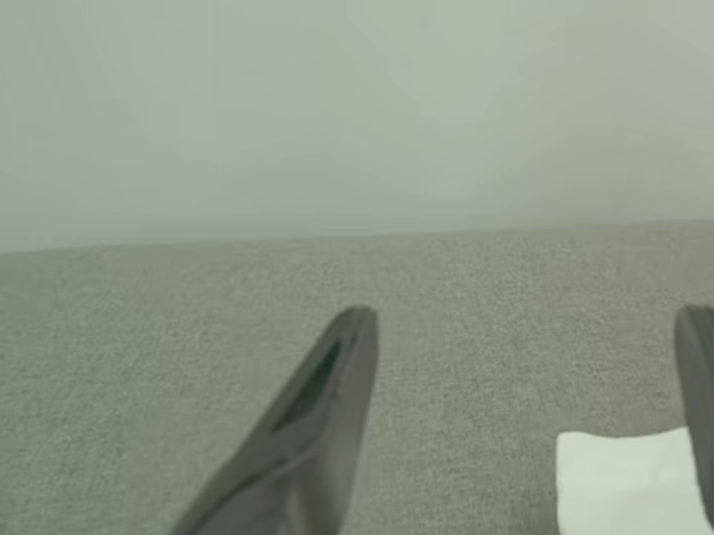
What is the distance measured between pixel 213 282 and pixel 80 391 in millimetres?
84

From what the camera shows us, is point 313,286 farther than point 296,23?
No

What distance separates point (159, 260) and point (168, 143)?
159 millimetres

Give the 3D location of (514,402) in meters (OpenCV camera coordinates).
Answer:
(0.057, 0.050, 0.270)

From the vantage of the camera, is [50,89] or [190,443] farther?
[50,89]

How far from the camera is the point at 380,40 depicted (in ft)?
1.615

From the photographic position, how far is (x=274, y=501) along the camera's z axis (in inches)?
3.13

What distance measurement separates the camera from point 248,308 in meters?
0.347

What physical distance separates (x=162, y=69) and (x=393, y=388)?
12.27 inches

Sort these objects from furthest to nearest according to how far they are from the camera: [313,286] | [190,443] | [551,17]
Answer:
[551,17], [313,286], [190,443]

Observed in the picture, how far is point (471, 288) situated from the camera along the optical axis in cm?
34.4

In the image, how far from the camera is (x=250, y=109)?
20.44 inches

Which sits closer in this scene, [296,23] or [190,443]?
[190,443]

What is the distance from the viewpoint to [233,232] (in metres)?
0.565

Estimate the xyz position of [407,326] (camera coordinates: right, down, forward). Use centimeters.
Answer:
(2.1, 2.5, 32.0)

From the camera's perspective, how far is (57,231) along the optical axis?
567mm

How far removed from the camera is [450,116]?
51.7 centimetres

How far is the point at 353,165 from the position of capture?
0.537 metres

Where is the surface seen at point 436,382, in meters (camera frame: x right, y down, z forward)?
(0.030, 0.044, 0.285)

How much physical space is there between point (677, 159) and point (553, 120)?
10.4cm

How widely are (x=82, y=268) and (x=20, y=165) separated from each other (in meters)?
0.184

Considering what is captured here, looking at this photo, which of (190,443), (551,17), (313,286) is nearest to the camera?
(190,443)

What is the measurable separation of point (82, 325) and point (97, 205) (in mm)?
227
